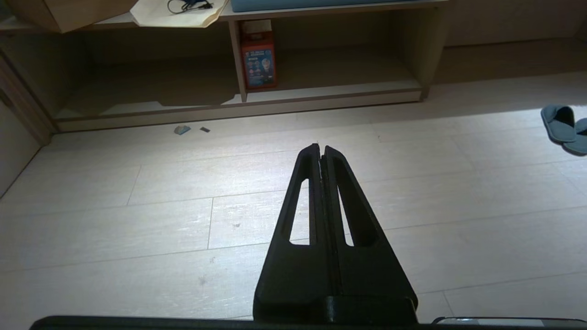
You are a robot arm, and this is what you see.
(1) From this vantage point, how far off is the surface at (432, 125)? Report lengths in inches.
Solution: It's 47.7 in away.
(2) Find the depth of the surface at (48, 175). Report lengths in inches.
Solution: That's 41.8 in.
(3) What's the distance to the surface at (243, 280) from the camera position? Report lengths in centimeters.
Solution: Around 77.0 cm.
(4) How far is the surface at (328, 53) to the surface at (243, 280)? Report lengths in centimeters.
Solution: ~119.5 cm
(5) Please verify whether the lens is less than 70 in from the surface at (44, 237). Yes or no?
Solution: Yes.
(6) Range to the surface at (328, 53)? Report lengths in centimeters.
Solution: Depth: 151.9 cm.
